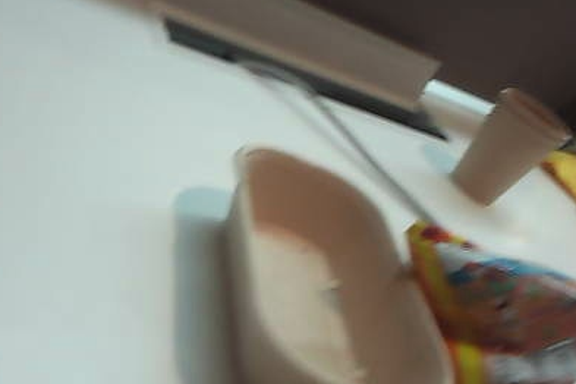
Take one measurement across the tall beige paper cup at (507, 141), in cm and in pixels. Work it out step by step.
True size: about 11.8 cm
Opposite edges: (462, 187), (544, 105)
Size in the image = sqrt((544 - 462)^2 + (187 - 105)^2) = 116 px
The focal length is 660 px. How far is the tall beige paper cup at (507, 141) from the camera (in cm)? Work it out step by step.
Distance from the camera = focal length * true size / size in the image = 660 * 11.8 / 116 = 67.1 cm
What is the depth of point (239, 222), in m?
0.35
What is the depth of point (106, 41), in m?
0.53
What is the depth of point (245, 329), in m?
0.31
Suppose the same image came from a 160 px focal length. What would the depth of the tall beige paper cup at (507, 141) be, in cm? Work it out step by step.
Distance from the camera = focal length * true size / size in the image = 160 * 11.8 / 116 = 16.3 cm
